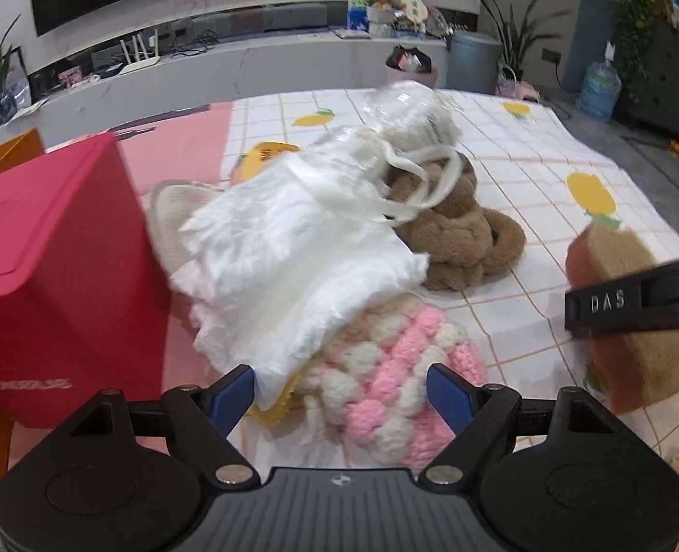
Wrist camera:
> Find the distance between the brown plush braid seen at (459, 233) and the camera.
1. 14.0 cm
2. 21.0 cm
2.
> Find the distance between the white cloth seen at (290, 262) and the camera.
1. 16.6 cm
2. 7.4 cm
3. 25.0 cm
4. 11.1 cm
1.
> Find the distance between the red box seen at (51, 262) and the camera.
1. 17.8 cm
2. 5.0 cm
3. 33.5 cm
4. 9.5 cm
4.
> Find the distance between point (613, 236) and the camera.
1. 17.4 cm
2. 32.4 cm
1.
